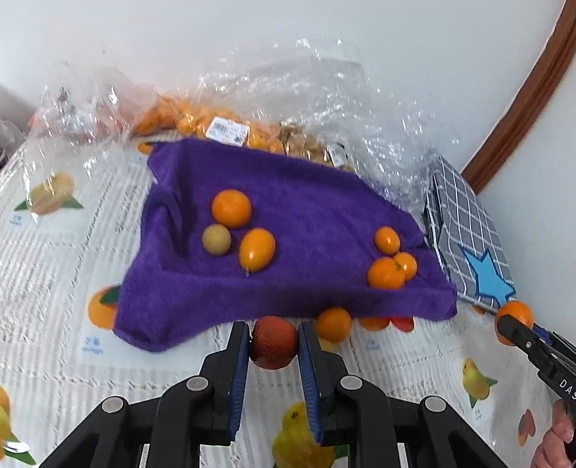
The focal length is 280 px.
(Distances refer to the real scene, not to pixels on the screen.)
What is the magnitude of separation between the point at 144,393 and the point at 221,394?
127 millimetres

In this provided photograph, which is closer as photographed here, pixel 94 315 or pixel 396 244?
pixel 94 315

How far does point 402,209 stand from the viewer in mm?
397

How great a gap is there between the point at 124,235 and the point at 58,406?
164mm

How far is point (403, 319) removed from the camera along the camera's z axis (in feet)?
0.955

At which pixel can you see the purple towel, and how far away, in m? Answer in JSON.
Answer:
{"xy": [300, 226], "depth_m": 0.325}

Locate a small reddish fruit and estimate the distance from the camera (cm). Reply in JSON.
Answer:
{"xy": [275, 341], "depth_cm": 10.8}

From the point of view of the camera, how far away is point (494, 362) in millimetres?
296

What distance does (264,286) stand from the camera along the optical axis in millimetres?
208

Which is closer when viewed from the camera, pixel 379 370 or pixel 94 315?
pixel 94 315

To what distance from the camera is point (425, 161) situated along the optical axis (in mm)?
406

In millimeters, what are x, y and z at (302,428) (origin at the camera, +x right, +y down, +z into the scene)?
(13, 143, 170)

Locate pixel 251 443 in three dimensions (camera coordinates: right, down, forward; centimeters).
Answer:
(-2.3, 14.3, 15.1)

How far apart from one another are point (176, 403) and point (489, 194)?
32.45 inches

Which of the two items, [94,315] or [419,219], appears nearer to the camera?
[94,315]

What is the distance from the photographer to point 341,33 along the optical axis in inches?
15.13

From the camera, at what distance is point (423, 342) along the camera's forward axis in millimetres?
276

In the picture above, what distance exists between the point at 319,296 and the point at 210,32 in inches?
16.61

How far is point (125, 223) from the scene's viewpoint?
0.240m
